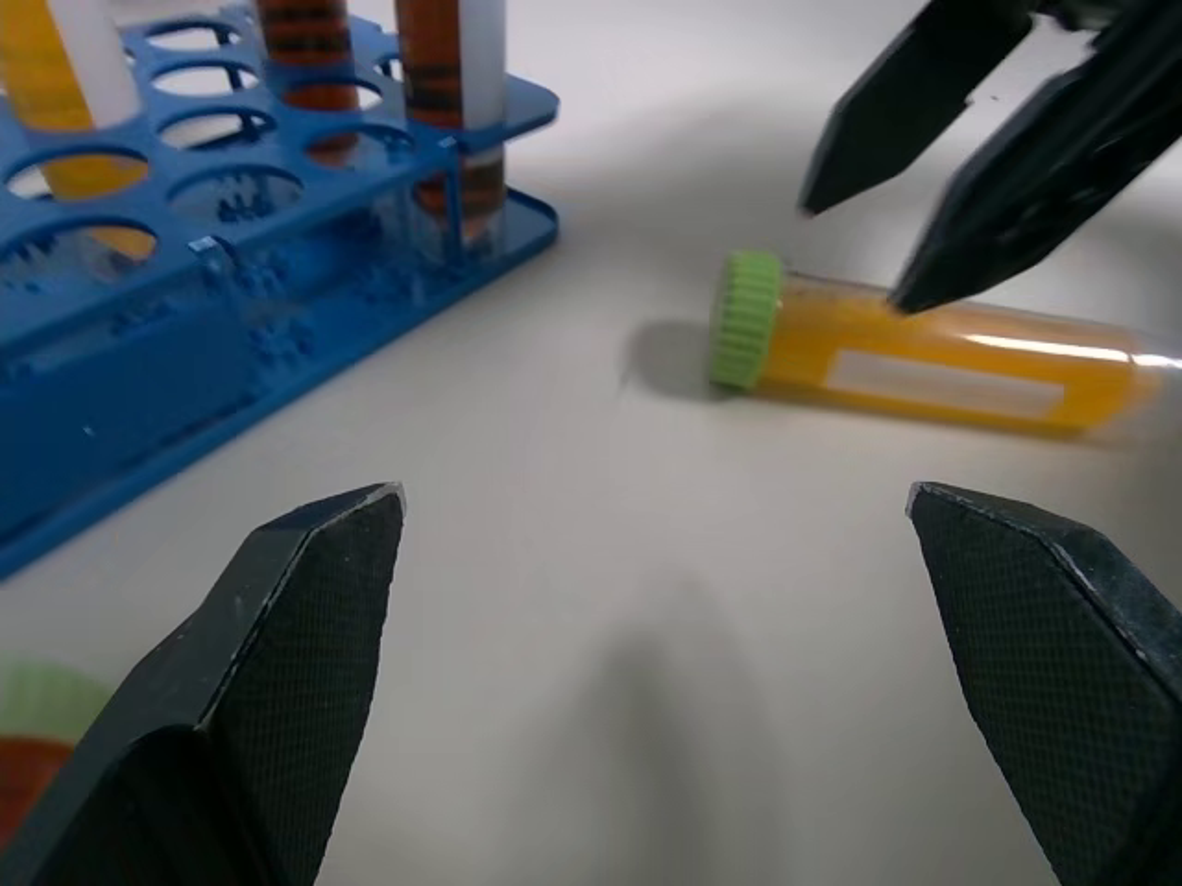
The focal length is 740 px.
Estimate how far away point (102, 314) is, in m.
0.133
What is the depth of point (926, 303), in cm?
15.9
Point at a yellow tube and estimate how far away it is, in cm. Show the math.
Location: (922, 360)
Edge pixels: (713, 315), (1140, 405)
Span in pixels = √((1140 - 713)² + (405 - 315)²) = 436 px
Actual span ≈ 10.8 cm
Distance from the camera = focal length · actual span / span in pixels = 740 · 10.8 / 436 = 18.3 cm
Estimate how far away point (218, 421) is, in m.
0.167
